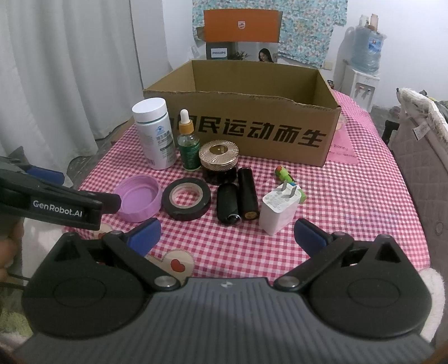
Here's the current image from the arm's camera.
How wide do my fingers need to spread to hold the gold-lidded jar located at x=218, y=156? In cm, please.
5.1 centimetres or so.
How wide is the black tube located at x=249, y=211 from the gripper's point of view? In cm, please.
2.3 centimetres wide.
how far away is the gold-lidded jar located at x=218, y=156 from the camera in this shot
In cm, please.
Roughly 29.2 centimetres.
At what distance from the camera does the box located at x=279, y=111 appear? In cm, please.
About 28.4 centimetres.
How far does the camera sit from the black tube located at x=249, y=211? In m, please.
Approximately 0.255 metres.
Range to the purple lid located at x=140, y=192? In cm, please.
The camera is 29.3 centimetres from the purple lid located at x=140, y=192.
